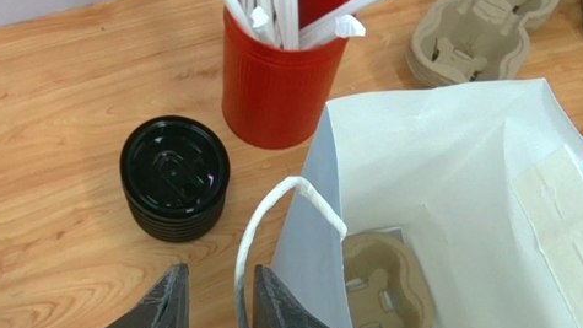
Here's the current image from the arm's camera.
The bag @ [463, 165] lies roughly 22.8 centimeters from the fingertips.
